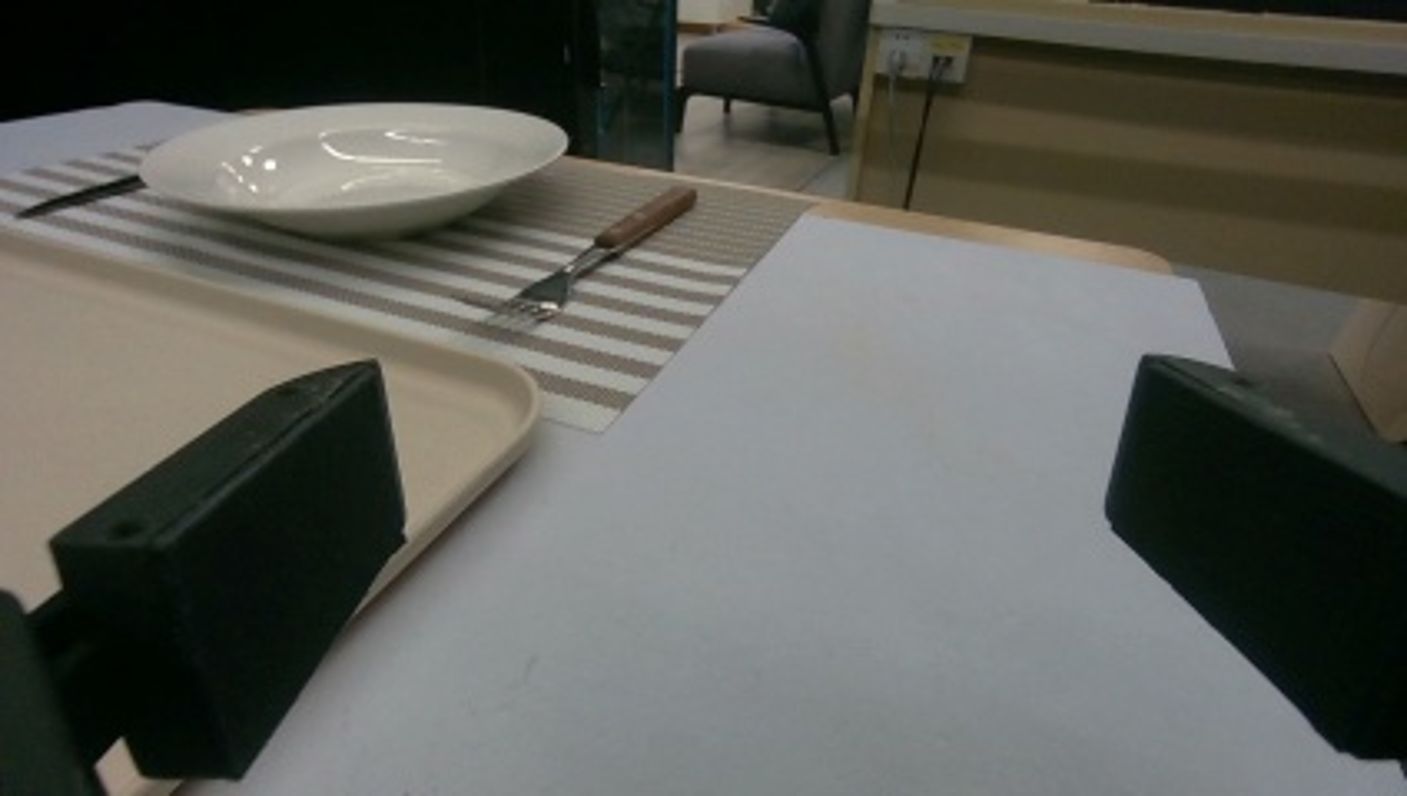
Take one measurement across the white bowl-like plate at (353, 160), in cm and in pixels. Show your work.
Actual size ≈ 19.2 cm
Edges: (141, 170), (539, 170)
Apparent size = 539 − 141 = 398 px
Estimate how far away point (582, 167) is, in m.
0.505
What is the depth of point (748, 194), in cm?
47.1
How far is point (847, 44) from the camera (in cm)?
309.3
